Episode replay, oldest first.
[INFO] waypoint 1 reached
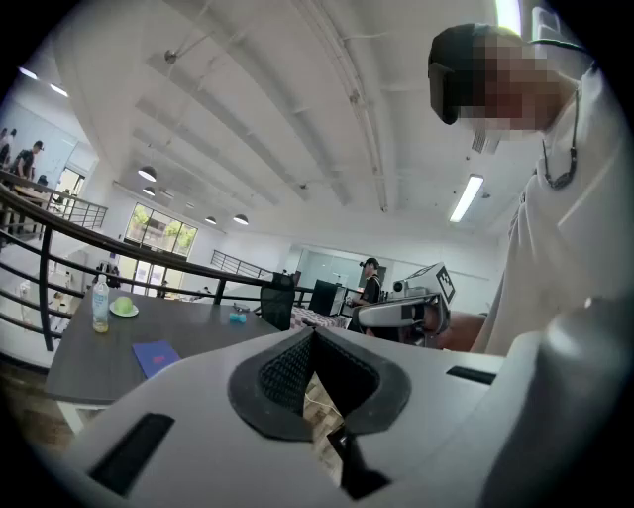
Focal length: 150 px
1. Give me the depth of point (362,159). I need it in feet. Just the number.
8.2
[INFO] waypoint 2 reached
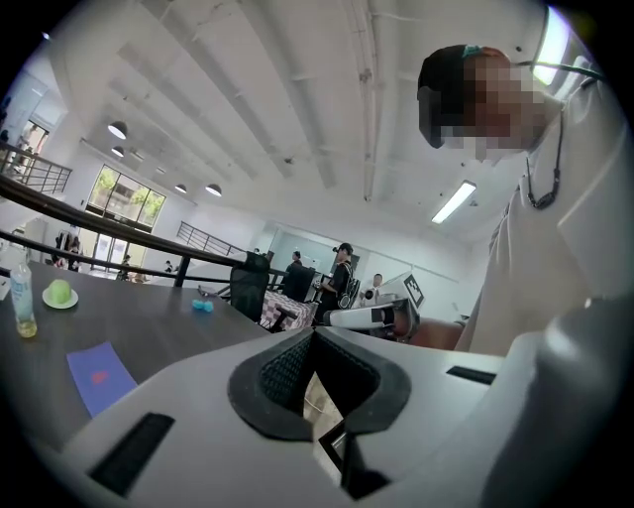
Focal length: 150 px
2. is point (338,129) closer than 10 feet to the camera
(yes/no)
yes
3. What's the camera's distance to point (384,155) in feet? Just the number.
6.8
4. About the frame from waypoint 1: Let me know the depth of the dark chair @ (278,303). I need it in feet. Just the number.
5.0
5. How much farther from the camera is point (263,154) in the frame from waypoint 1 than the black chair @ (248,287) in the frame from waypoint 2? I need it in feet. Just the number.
5.9
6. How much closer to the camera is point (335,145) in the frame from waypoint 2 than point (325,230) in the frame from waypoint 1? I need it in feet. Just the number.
5.9
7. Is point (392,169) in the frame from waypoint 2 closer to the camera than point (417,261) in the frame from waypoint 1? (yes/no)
yes
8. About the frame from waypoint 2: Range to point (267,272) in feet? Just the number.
5.0
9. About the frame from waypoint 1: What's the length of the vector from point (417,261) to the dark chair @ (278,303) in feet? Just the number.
10.0
